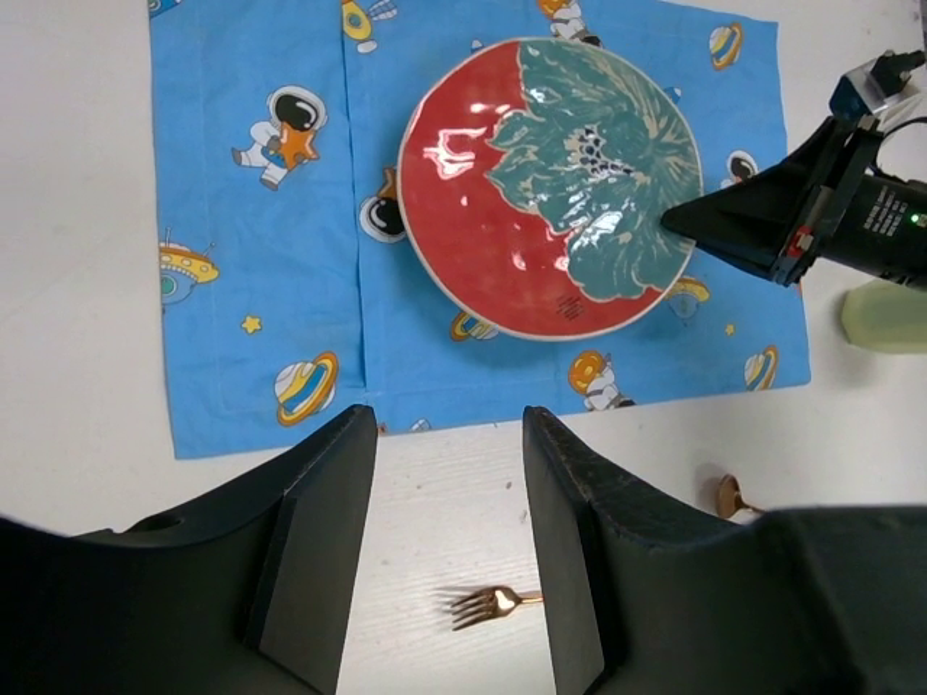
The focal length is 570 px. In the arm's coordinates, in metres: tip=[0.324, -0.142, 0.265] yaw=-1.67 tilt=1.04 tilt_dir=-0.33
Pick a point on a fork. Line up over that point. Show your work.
Fork: at (494, 601)
Where the gripper would land: (327, 417)
Offset right in the image ≈ 0.125 m
Offset up in the image ≈ -0.139 m
Image right, in the arm's axes = (cos(yaw), sin(yaw)) = (cos(-1.67), sin(-1.67)) = (-0.099, -0.995)
Image up, in the arm's axes = (-sin(yaw), cos(yaw)) = (0.995, -0.099)
Move = offset right · image right + offset up · image up = 0.125 · (-0.099, -0.995) + (-0.139) · (0.995, -0.099) = (-0.151, -0.111) m
Goal = tip + move = (0.324, -0.142) + (-0.151, -0.111) = (0.173, -0.253) m
Distance to move = √((-0.151)² + (-0.111)²) = 0.187 m
Already lined up (within 0.02 m)? 0.187 ≥ 0.02, so no
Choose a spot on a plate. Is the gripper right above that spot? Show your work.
Plate: at (545, 158)
Where the gripper would land: (327, 417)
Offset right in the image ≈ 0.140 m
Offset up in the image ≈ 0.181 m
Image right, in the arm's axes = (cos(yaw), sin(yaw)) = (cos(-1.67), sin(-1.67)) = (-0.099, -0.995)
Image up, in the arm's axes = (-sin(yaw), cos(yaw)) = (0.995, -0.099)
Move = offset right · image right + offset up · image up = 0.140 · (-0.099, -0.995) + 0.181 · (0.995, -0.099) = (0.166, -0.157) m
Goal = tip + move = (0.324, -0.142) + (0.166, -0.157) = (0.490, -0.299) m
Distance to move = √(0.166² + (-0.157)²) = 0.228 m
Lined up (within 0.02 m)? 0.228 ≥ 0.02, so no
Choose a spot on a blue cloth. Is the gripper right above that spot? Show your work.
Blue cloth: at (284, 230)
Where the gripper would land: (327, 417)
Offset right in the image ≈ -0.033 m
Offset up in the image ≈ 0.125 m
Image right, in the arm's axes = (cos(yaw), sin(yaw)) = (cos(-1.67), sin(-1.67)) = (-0.099, -0.995)
Image up, in the arm's axes = (-sin(yaw), cos(yaw)) = (0.995, -0.099)
Move = offset right · image right + offset up · image up = -0.033 · (-0.099, -0.995) + 0.125 · (0.995, -0.099) = (0.128, 0.020) m
Goal = tip + move = (0.324, -0.142) + (0.128, 0.020) = (0.452, -0.122) m
Distance to move = √(0.128² + 0.020²) = 0.130 m
Lined up (within 0.02 m)? 0.130 ≥ 0.02, so no
